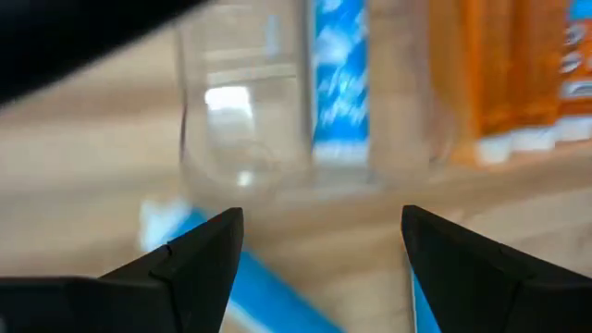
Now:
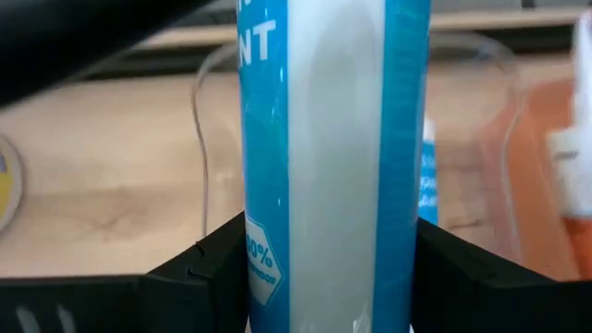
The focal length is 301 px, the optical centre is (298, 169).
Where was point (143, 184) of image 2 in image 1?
out of view
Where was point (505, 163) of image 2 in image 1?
out of view
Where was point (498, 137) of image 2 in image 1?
out of view
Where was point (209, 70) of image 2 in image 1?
out of view
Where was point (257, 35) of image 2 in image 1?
out of view
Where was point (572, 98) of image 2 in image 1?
out of view
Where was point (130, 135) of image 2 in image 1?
out of view
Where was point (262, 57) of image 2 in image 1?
out of view
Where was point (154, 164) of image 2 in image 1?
out of view
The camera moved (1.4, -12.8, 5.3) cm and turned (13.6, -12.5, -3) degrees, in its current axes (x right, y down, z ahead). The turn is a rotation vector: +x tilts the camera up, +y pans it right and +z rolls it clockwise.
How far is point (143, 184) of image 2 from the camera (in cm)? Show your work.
In image 1: out of view, so can't triangulate
Depth by eye ≈ 24.6 cm
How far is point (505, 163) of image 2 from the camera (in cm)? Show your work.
In image 1: out of view, so can't triangulate
Depth by eye ≈ 22.9 cm
